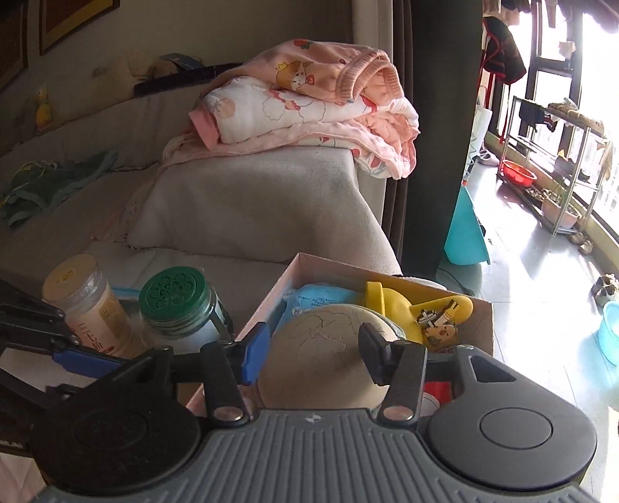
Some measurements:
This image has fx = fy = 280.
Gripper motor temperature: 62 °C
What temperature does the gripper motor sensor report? The gripper motor temperature is 62 °C.
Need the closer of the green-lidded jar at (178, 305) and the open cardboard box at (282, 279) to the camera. The green-lidded jar.
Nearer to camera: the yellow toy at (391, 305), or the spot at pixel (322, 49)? The yellow toy at (391, 305).
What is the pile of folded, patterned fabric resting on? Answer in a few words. The arm of the sofa.
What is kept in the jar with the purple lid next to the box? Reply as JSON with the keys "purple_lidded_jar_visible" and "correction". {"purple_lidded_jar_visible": false, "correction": "The jar next to the box has a green lid, not a purple one."}
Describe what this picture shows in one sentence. A robot gripper is in front of an open box of household items and two jars beside a fabric-covered sofa, with a bright tiled area and a metal rack in the background.
